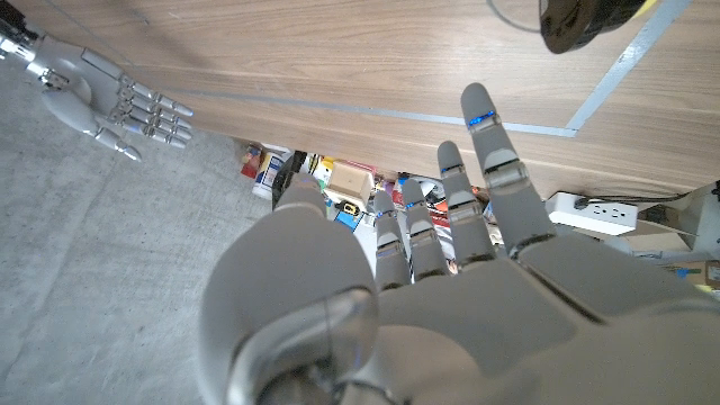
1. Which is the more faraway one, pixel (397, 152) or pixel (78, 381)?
pixel (78, 381)
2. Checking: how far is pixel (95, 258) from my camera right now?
about 0.884 m
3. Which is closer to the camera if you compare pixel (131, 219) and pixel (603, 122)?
pixel (603, 122)
